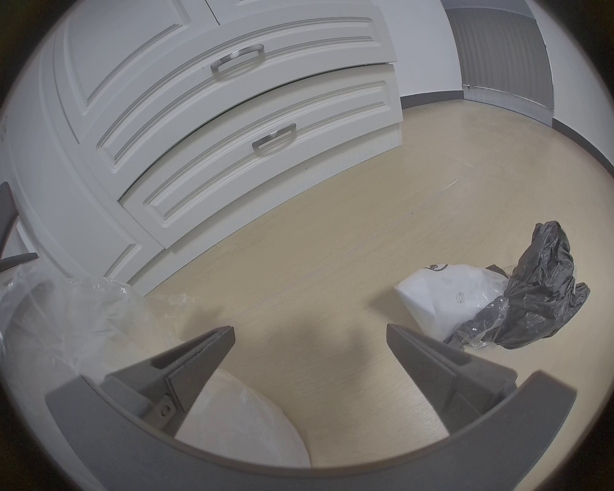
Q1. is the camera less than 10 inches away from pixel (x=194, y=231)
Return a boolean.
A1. False

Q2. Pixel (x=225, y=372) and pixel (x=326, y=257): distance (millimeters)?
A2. My estimate is 241 millimeters.

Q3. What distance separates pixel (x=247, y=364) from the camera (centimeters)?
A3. Roughly 19.6 centimeters from the viewpoint.

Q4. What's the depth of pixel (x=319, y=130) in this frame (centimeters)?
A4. The camera is 34.8 centimeters from pixel (x=319, y=130).

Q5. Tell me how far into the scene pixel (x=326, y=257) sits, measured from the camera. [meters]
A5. Its depth is about 0.273 meters.

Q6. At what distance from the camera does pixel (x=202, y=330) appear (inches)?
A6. About 10.2 inches from the camera.

